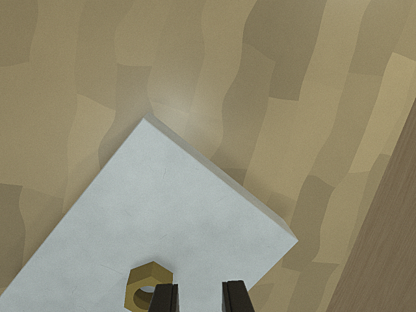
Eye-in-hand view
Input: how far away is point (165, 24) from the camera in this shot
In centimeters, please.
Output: approximately 23.6 centimeters
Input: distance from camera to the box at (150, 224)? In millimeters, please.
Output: approximately 240 millimeters
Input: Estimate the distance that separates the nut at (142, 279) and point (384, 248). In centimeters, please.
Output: approximately 114.2 centimeters
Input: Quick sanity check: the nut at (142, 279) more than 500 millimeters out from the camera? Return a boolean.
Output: false
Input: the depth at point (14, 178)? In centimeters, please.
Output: approximately 26.1 centimeters
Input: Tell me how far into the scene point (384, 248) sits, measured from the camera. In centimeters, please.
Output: approximately 106.7 centimeters
